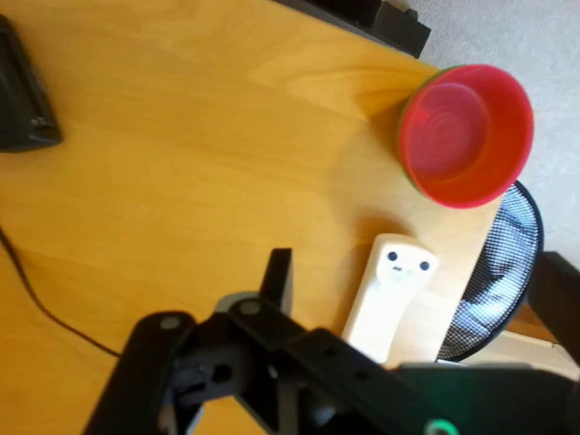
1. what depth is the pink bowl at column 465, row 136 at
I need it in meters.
0.401 meters
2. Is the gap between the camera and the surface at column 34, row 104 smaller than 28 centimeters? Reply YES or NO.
NO
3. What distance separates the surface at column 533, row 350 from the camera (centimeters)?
133.7 centimeters
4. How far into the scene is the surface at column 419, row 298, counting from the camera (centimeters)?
45.2 centimeters
